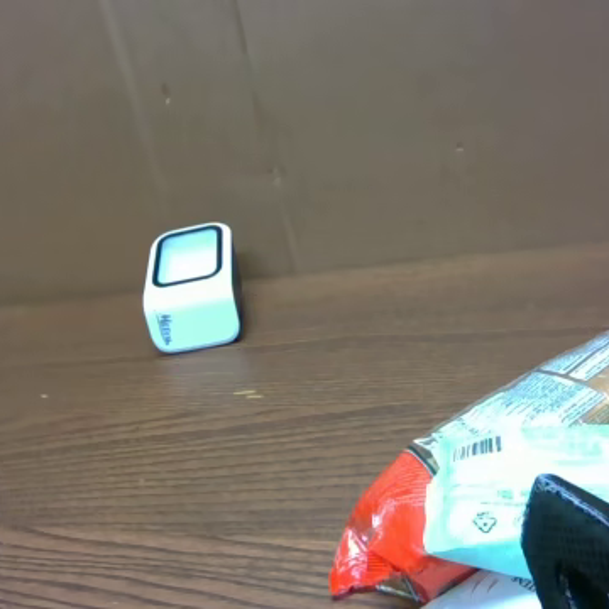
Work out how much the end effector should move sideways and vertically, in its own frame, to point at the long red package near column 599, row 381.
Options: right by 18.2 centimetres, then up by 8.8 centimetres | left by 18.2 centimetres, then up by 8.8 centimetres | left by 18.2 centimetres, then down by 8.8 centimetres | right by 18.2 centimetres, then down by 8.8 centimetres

right by 18.2 centimetres, then down by 8.8 centimetres

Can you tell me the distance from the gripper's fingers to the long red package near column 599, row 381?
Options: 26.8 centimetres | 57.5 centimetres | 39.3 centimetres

26.8 centimetres

